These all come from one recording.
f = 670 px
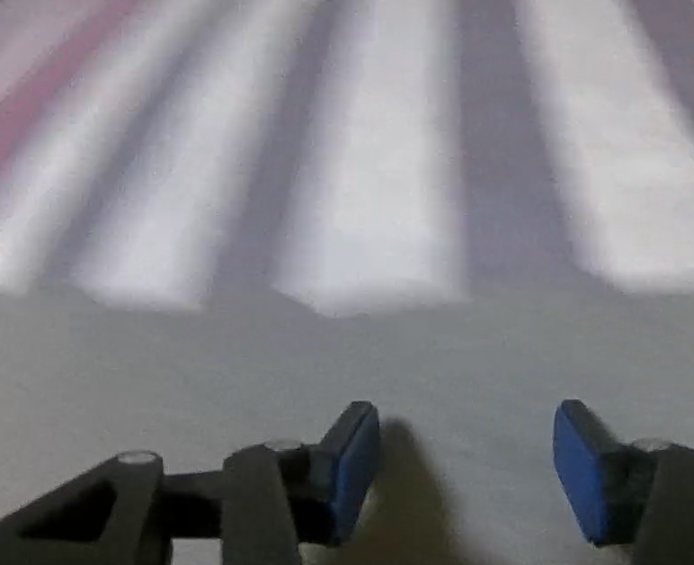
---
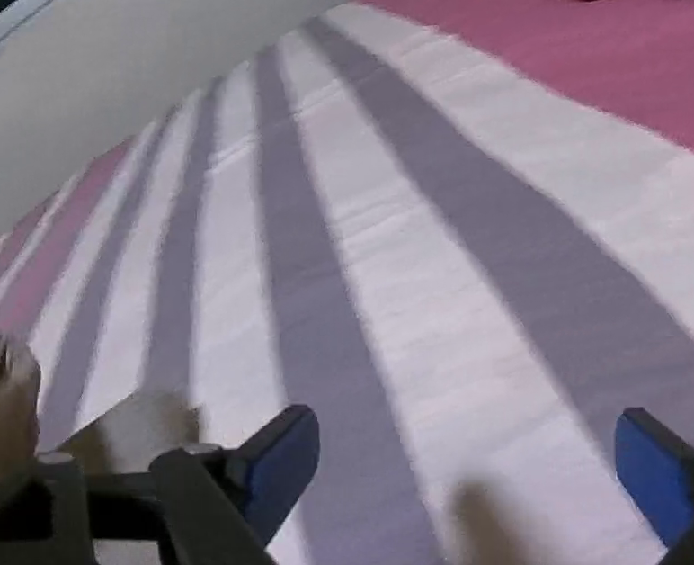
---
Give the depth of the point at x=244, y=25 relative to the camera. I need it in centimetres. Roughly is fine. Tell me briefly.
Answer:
184 centimetres or so.
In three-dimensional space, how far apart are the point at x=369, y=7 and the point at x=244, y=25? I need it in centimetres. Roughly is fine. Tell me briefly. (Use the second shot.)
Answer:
I get 100 centimetres.
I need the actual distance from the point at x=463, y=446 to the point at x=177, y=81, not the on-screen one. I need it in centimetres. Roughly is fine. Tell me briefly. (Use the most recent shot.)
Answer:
It comes to 187 centimetres.
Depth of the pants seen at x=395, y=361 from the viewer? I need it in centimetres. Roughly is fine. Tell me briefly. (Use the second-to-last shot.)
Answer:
It's about 18 centimetres away.
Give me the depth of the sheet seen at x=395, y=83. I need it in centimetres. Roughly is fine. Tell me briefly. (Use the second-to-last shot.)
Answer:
Approximately 30 centimetres.
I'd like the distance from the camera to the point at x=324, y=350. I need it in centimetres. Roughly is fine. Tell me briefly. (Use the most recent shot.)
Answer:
Somewhere near 28 centimetres.
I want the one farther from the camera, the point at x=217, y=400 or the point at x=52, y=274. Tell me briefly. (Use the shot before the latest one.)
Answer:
The point at x=52, y=274 is deeper.
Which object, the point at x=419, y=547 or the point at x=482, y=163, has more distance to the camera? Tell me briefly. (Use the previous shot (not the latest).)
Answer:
The point at x=482, y=163 is farther.
